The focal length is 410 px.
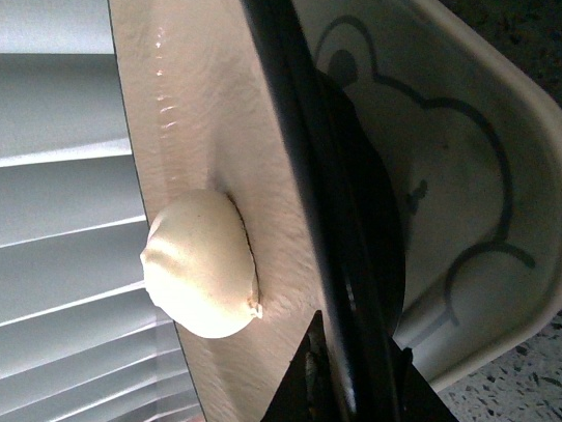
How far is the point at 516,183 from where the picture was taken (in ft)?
0.27

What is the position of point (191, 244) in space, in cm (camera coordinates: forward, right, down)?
(15.4, -3.3, 1.2)

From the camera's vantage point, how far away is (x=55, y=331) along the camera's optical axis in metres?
0.66

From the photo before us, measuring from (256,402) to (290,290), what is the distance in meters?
0.07

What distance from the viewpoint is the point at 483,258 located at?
0.305 ft

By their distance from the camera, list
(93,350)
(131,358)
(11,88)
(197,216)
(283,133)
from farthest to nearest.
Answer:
(131,358), (93,350), (11,88), (197,216), (283,133)

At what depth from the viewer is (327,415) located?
6.4 cm

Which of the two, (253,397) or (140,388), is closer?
(253,397)

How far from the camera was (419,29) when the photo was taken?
0.318 ft

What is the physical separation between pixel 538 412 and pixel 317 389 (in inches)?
2.46

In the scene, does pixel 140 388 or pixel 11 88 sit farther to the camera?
pixel 140 388

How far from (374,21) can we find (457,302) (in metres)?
0.08

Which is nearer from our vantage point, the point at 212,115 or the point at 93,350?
the point at 212,115

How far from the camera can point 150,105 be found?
8.77 inches

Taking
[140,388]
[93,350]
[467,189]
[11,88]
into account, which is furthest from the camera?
[140,388]

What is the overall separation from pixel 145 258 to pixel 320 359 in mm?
103

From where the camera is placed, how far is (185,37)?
17.6 cm

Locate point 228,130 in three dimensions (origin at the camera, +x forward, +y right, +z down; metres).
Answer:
(0.167, -0.021, -0.032)

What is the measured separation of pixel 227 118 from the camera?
0.540ft

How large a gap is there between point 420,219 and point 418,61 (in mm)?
40

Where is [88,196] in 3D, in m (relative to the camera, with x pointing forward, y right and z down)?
(0.482, -0.221, -0.016)

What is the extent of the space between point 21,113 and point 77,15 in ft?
0.36

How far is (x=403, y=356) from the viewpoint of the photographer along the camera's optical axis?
78mm
